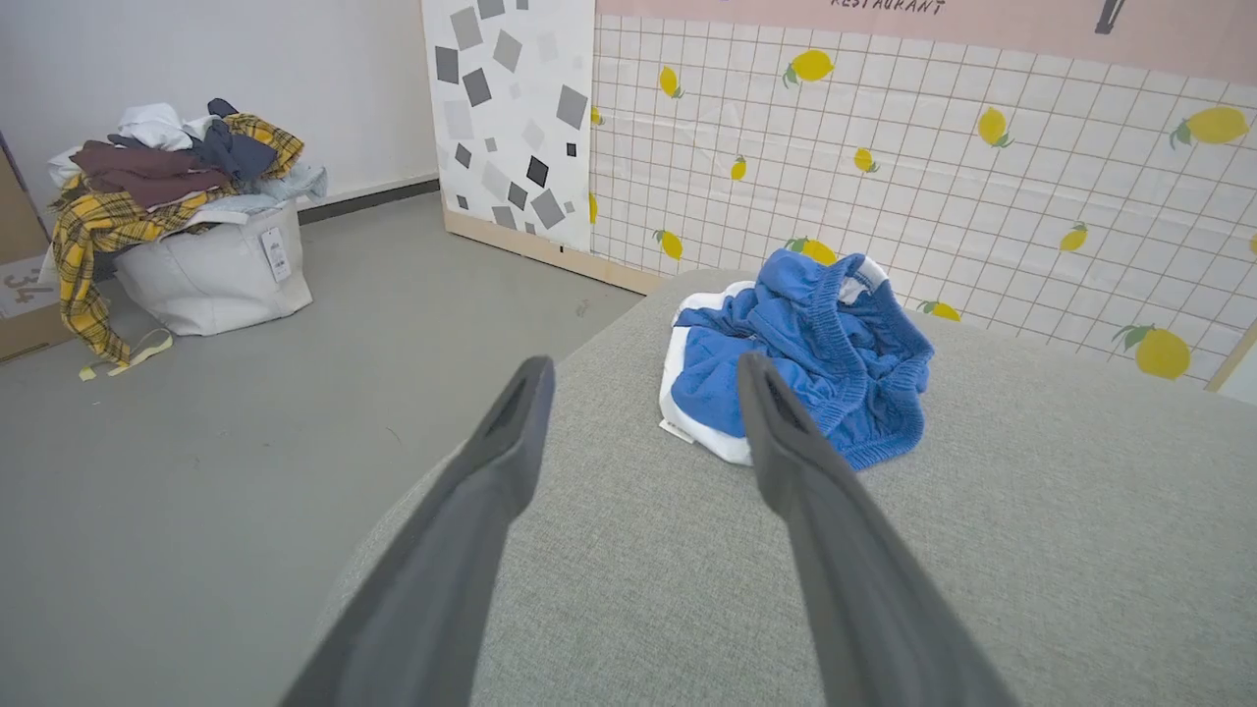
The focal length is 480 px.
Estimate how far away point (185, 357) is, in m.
0.959
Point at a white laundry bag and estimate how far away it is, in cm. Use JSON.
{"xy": [211, 270], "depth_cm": 94.7}
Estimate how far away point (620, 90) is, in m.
1.026
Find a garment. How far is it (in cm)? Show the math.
Location: (800, 348)
Edge pixels: (666, 351), (929, 367)
Apparent size = √((929 − 666)² + (367 − 351)²) = 263 px
Actual size ≈ 16.6 cm
Depth = focal length × actual size / apparent size = 480 × 16.6 / 263 = 30.3 cm
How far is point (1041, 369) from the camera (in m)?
0.386
